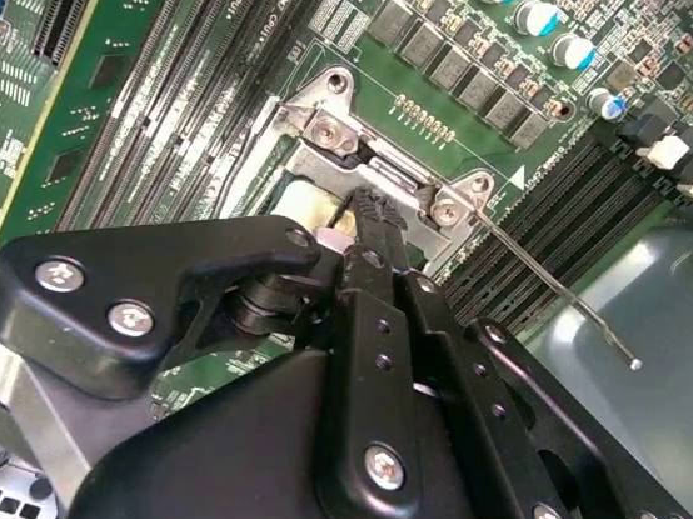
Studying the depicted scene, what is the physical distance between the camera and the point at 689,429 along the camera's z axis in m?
0.139

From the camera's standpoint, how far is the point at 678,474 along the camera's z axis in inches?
5.35

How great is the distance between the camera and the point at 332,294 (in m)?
0.114

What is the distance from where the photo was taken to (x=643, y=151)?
0.476 feet

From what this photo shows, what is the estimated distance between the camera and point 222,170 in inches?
5.94

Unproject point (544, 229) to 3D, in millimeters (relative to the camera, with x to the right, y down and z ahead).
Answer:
(67, -10, 169)

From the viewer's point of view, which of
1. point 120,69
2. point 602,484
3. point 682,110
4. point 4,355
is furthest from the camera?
point 682,110

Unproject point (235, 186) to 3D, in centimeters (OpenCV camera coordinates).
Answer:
(-3.4, -2.3, 15.4)

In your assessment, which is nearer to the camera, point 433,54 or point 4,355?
point 4,355

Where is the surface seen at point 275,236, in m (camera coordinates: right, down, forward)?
(-0.016, -0.005, 0.109)

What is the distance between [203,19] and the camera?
0.128 meters

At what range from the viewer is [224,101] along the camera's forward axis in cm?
14.0

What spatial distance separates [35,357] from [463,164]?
0.128 m

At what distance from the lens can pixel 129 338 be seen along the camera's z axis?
2.55 inches

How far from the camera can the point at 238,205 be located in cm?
15.7

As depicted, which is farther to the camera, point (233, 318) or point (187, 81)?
point (187, 81)

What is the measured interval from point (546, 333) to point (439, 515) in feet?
0.459

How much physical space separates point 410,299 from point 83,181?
0.343 ft

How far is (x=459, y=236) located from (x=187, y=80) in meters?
0.098

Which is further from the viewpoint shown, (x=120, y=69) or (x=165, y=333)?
(x=120, y=69)

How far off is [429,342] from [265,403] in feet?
0.142

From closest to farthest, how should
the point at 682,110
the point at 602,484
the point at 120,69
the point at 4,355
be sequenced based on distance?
the point at 4,355 → the point at 602,484 → the point at 120,69 → the point at 682,110

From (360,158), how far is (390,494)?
10.8cm
